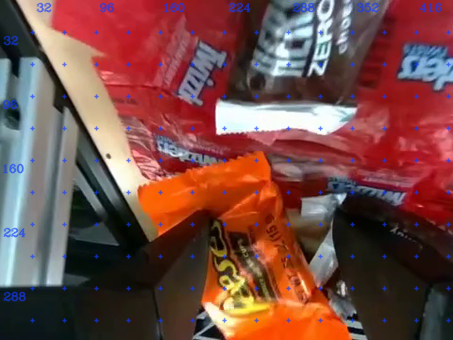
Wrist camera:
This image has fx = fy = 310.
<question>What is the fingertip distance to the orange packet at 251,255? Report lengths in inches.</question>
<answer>0.7 inches</answer>
